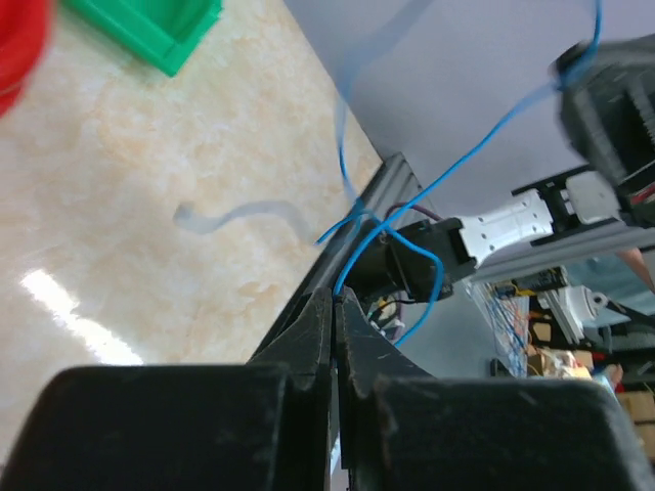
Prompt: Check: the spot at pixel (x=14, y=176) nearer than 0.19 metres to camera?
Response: No.

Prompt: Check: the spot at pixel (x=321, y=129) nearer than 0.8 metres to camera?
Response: Yes.

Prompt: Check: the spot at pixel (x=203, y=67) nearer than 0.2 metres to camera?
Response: No.

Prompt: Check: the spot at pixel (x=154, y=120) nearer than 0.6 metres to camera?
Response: Yes.

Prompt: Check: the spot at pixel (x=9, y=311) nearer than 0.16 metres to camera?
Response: No.

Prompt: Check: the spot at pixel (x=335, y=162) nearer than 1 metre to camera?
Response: Yes.

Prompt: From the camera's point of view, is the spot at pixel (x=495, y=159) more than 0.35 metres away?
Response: Yes.

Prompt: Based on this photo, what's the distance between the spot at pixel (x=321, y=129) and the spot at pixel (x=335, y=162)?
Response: 0.050 metres.

